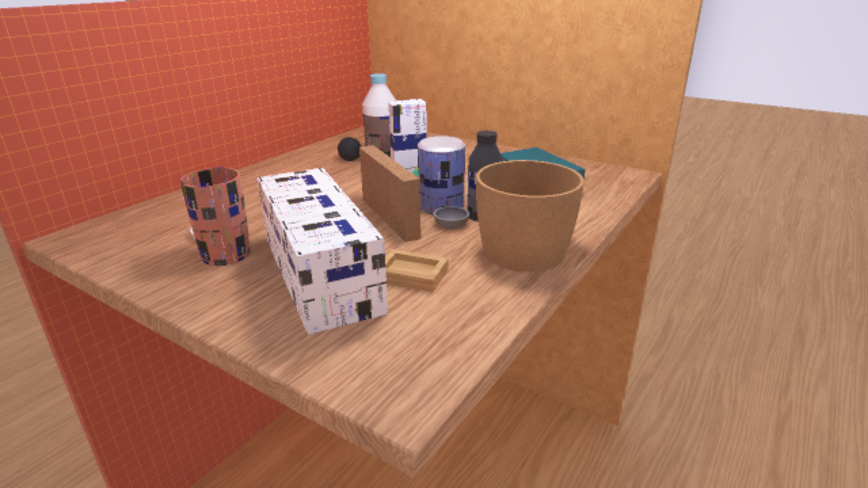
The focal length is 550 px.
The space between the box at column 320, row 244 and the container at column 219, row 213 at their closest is 23 millimeters.
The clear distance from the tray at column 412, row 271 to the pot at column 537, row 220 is 57 millimeters.
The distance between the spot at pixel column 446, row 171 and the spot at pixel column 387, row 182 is 95 millimeters.
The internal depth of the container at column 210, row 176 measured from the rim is 108 millimeters.
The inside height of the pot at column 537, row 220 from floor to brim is 106 millimeters.
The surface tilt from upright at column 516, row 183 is 4 deg.
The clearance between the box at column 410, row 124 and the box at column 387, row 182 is 89 millimeters.
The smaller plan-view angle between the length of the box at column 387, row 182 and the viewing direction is 26 deg.
